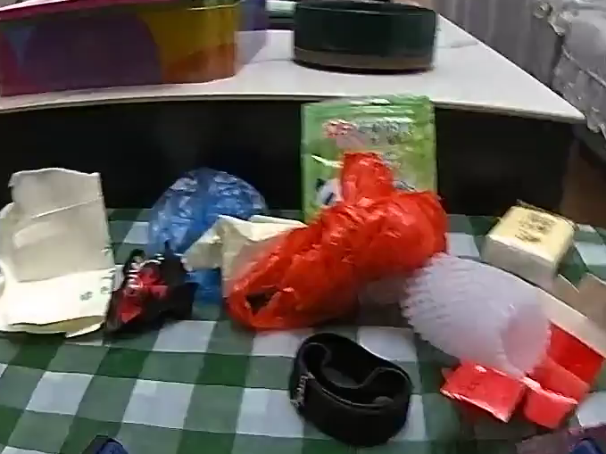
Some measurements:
> Planning a pinch grasp: is the black strap narrower than the 25mm finger gap?
no
> Camera distance of the green snack packet?
396mm
> The green snack packet @ (393, 127) from the red plastic bag @ (377, 232), distance?
130mm
> Which one is farther, camera-wise: the red plastic bag or the black strap?
the red plastic bag
